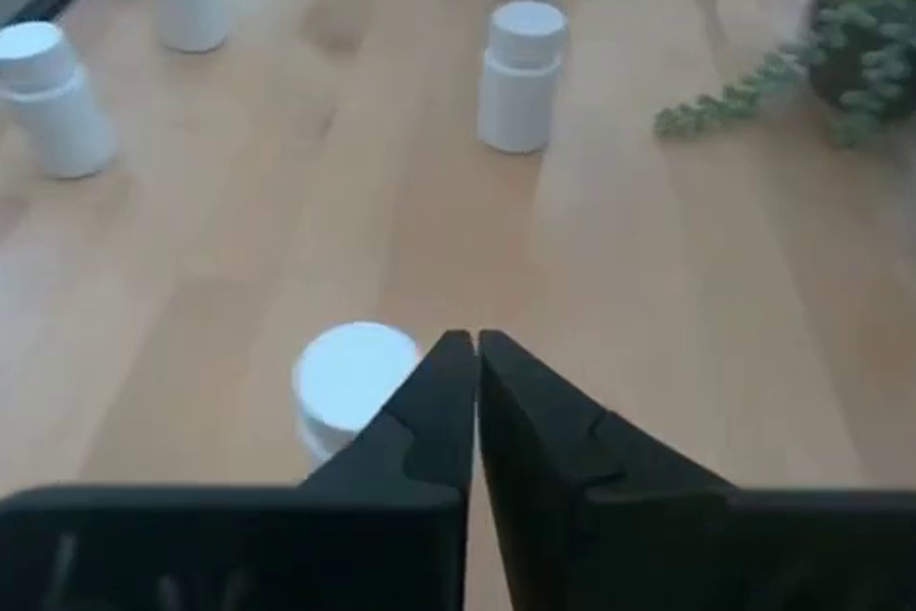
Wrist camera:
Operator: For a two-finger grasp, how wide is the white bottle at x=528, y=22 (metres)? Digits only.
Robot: 0.037
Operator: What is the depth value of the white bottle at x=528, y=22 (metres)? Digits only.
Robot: 0.306
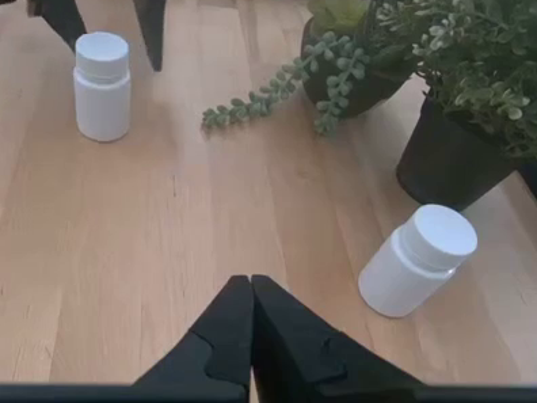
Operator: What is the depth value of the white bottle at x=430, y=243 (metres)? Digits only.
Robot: 0.235
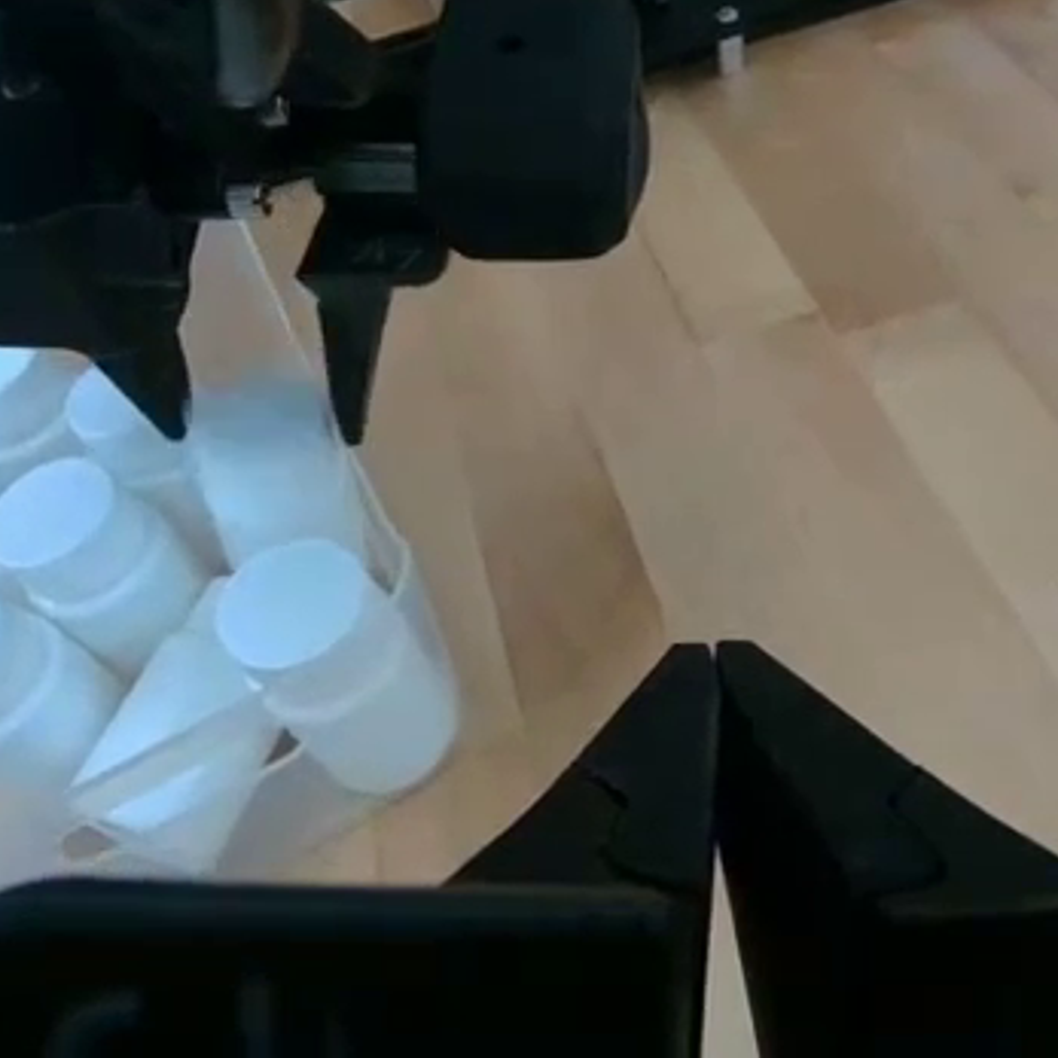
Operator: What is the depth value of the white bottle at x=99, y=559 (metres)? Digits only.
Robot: 0.259
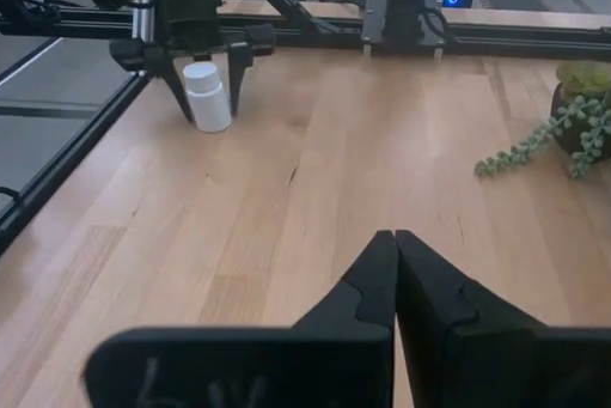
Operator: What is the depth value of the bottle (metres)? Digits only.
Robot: 0.418
